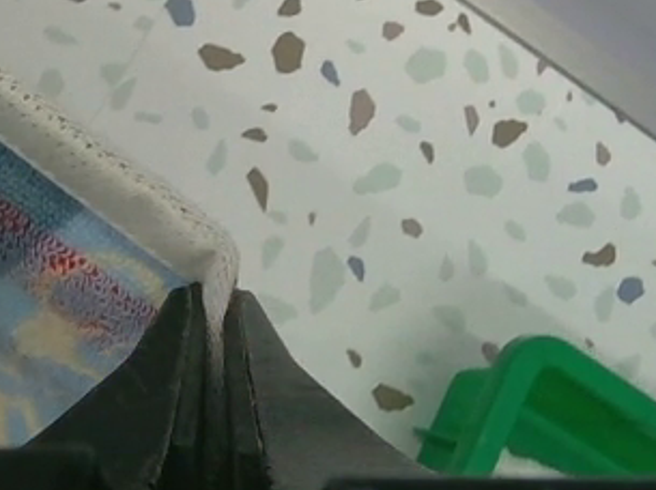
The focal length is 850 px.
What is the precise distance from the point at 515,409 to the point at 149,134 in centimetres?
17.3

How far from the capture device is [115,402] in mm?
91

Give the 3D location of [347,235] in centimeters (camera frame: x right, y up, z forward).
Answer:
(0.8, 0.4, 36.5)

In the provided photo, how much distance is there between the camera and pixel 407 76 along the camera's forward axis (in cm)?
38.4

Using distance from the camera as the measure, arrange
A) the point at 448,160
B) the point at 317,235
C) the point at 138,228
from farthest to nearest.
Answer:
the point at 448,160, the point at 317,235, the point at 138,228

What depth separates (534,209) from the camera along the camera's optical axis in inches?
15.88

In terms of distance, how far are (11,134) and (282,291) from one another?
0.227 meters

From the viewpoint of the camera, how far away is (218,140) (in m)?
0.346

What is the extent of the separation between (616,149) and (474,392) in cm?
15.3

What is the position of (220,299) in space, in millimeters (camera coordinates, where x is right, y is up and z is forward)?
(-17, -8, 131)

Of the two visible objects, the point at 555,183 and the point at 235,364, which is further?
the point at 555,183

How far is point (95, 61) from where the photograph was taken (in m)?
0.328

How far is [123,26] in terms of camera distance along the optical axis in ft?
1.097

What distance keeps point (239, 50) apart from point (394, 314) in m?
0.130

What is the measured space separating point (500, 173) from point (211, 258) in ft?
0.932

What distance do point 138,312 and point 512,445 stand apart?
276mm

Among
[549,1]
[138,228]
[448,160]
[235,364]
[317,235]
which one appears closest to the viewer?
[235,364]

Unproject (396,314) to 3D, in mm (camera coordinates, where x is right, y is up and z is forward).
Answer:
(29, -30, 370)

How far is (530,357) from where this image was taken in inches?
12.68

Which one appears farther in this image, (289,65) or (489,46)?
(489,46)

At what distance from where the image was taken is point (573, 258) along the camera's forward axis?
0.409 metres

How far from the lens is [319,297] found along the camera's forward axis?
0.357m

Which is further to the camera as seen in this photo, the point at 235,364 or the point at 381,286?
the point at 381,286
